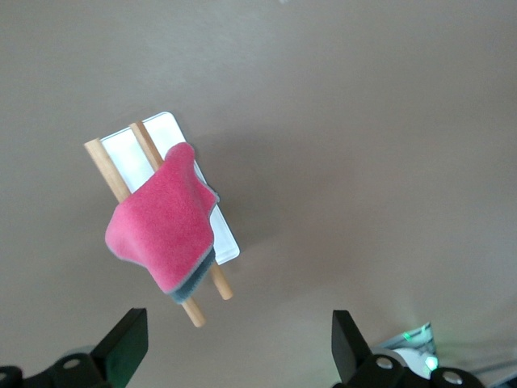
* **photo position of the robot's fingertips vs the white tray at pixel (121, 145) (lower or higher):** lower
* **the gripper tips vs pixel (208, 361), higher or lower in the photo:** higher
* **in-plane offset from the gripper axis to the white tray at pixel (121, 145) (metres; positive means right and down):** (-0.178, -0.110)
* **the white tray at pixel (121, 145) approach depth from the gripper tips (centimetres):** 26.5
